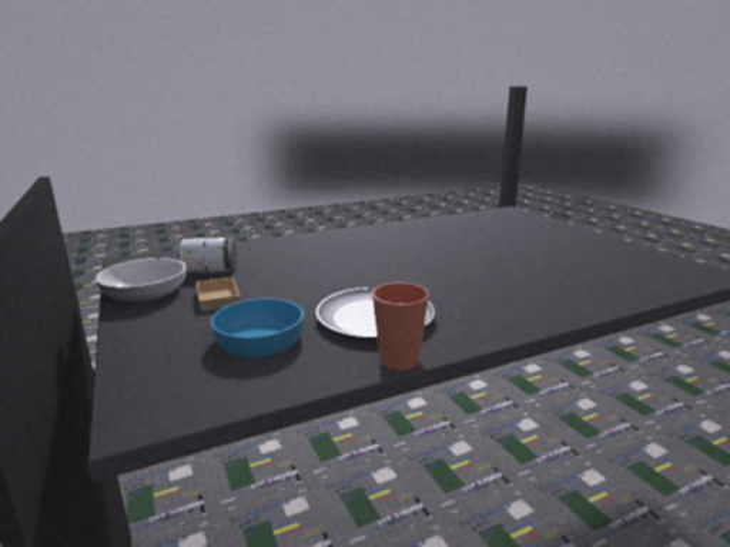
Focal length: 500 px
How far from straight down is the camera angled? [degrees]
70
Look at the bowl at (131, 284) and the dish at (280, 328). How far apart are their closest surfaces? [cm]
17.8
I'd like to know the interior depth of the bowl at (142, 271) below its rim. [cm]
4.2
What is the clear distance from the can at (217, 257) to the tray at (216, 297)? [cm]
6.4
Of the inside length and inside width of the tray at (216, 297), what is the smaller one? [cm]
6.7
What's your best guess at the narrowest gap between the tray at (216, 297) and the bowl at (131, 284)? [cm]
2.5
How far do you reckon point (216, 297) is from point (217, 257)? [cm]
12.5
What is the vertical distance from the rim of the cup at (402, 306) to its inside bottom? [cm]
10.1
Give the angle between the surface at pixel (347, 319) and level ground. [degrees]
0
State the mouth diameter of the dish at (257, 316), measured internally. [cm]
13.9
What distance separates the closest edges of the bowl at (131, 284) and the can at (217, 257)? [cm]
1.0
